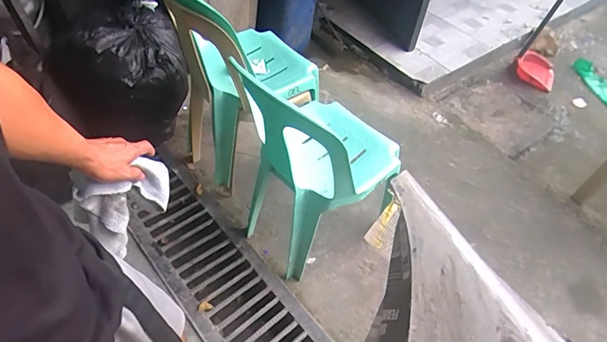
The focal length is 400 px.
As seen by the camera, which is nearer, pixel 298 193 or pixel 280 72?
pixel 298 193

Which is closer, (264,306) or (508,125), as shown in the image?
(264,306)

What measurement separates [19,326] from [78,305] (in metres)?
0.080

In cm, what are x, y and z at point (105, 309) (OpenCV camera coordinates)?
(-20.4, 14.3, 41.0)

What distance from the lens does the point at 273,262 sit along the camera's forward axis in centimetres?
141.2

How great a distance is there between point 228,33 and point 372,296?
3.197 feet

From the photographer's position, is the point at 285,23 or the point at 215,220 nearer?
the point at 215,220

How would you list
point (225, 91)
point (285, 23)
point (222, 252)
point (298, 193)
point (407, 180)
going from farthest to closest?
point (285, 23) > point (222, 252) > point (225, 91) > point (298, 193) > point (407, 180)

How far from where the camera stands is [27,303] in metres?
0.296

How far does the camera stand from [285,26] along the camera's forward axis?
2.082 metres

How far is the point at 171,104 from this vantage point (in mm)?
1565

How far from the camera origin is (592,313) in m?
1.439

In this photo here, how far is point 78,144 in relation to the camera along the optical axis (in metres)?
0.561

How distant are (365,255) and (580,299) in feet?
2.654

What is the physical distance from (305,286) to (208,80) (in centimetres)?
75.8

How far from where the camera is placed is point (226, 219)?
1503 mm

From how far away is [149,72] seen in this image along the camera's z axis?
1.454 meters

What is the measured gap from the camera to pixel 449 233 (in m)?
0.381

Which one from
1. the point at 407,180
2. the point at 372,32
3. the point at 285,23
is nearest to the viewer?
the point at 407,180

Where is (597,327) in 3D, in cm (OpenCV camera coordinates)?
(107.5, 57.0, 145.0)

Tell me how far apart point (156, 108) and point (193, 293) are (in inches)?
27.61

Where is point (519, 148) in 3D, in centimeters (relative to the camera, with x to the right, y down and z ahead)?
(118.4, -12.1, 217.8)

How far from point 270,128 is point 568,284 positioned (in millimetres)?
1327
